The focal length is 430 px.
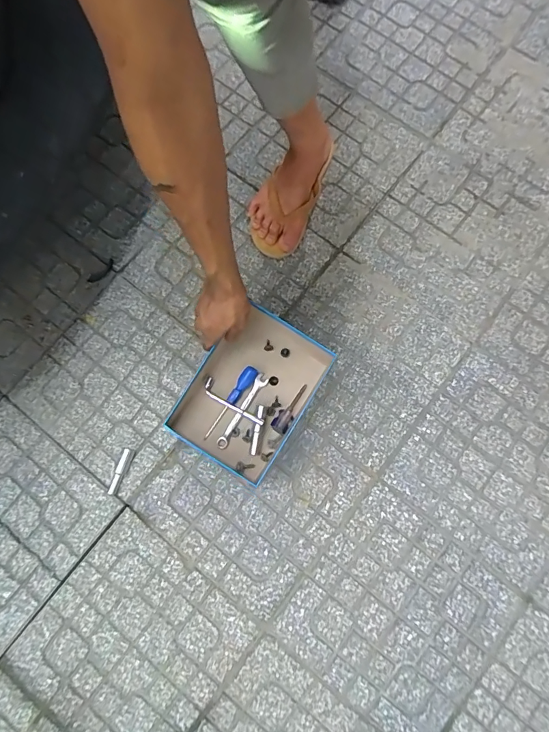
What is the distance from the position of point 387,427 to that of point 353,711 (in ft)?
1.422

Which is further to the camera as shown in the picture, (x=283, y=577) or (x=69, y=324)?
(x=69, y=324)

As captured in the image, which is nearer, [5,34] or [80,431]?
[5,34]

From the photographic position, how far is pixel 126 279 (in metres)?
0.793

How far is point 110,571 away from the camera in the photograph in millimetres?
687

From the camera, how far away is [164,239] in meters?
0.810

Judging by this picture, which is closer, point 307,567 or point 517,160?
point 307,567

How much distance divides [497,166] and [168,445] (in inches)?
32.32

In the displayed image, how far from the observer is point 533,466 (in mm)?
721

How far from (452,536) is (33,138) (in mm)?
812

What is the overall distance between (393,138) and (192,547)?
2.801ft

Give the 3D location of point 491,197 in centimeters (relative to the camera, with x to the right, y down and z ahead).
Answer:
(42.1, -32.6, 82.5)

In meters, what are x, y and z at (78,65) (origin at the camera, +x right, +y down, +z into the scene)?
(-0.236, -0.361, 0.512)

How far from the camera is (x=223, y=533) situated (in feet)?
2.304

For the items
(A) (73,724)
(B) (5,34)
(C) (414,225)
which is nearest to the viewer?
(B) (5,34)

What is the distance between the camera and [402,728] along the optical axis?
0.636 meters

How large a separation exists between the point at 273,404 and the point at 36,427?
0.414 metres

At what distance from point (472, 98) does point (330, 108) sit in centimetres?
29.0

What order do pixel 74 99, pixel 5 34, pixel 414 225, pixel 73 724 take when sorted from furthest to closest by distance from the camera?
1. pixel 414 225
2. pixel 73 724
3. pixel 74 99
4. pixel 5 34

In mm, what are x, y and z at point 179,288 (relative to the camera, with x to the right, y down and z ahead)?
(-176, -144, 793)

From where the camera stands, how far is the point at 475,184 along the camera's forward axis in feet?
2.720

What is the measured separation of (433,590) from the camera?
2.231 feet

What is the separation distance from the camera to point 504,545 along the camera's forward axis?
69.3 centimetres
